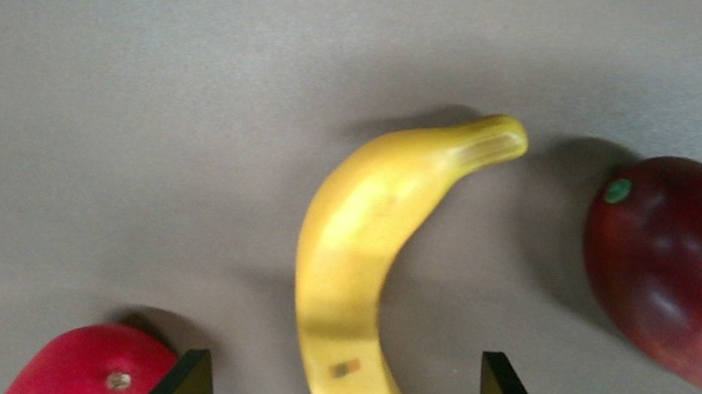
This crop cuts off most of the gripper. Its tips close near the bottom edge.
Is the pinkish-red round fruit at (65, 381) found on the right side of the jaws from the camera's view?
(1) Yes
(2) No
2
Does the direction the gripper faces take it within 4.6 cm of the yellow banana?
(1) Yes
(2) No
1
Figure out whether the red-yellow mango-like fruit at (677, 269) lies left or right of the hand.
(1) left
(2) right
2
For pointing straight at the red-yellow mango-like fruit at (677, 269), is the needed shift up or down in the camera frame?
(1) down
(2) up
2
